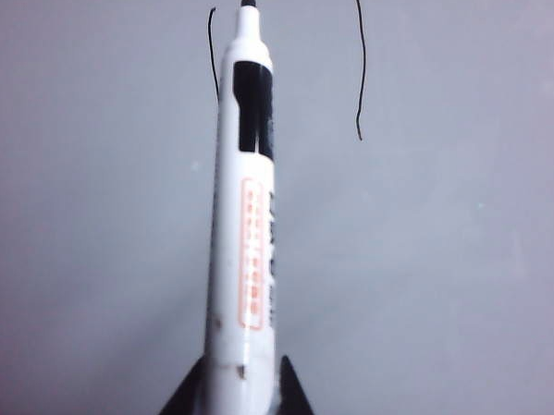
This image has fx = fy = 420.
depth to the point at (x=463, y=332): 14 in.
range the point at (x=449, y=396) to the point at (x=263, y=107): 14 in.
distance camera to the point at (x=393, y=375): 15 in.
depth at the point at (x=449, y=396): 14 in.
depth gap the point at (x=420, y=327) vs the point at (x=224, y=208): 10 in.
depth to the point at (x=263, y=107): 4 in.
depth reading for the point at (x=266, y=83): 4 in.
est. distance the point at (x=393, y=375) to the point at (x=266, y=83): 14 in.
